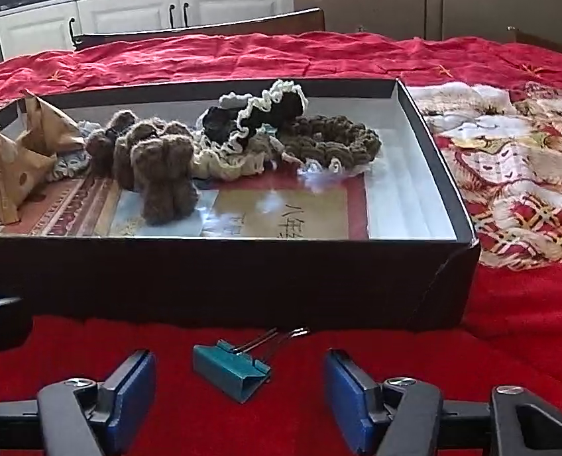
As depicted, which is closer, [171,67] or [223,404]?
[223,404]

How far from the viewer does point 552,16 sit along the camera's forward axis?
125.5 centimetres

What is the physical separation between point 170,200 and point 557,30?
4.928 feet

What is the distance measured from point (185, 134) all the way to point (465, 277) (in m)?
0.167

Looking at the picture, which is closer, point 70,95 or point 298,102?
point 298,102

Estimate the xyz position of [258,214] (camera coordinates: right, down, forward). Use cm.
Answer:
(-1.2, -0.7, 25.9)

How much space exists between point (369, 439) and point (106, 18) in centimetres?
204.3

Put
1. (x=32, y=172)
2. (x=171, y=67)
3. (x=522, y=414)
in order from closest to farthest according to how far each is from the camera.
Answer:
(x=522, y=414)
(x=32, y=172)
(x=171, y=67)

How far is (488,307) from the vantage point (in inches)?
7.78

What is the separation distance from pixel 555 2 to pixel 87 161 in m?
1.492

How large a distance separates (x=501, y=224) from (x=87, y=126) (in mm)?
285

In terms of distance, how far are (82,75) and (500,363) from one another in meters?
0.555

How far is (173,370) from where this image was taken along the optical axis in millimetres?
178

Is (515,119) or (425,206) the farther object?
(515,119)

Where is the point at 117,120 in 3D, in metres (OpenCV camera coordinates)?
(-0.106, -0.072, 0.308)

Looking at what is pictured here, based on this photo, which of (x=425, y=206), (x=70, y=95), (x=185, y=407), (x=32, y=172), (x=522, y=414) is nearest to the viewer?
(x=522, y=414)

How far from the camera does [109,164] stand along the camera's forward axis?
0.981 feet

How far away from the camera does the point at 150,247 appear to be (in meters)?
0.179

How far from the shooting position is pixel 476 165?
1.016 feet

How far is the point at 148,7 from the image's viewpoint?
1751 mm

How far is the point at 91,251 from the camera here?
0.182 m

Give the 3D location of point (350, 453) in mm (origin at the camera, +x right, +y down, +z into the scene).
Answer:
(23, 72, 145)

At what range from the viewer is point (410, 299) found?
18.2 centimetres
